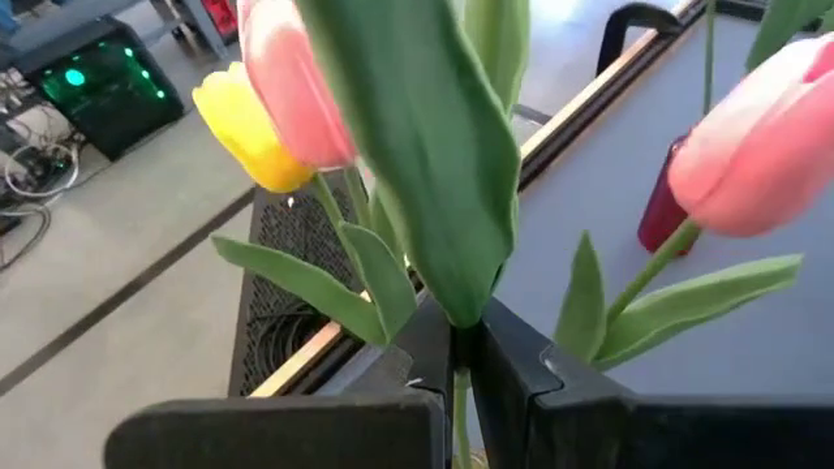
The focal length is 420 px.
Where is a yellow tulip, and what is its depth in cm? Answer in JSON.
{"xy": [227, 102], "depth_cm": 13.6}
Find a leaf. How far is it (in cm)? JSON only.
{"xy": [687, 304], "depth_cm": 14.3}
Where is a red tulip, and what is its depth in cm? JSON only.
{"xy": [751, 170], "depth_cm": 8.7}
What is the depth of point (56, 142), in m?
2.100
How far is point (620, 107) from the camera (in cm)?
54.8
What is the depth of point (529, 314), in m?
0.398
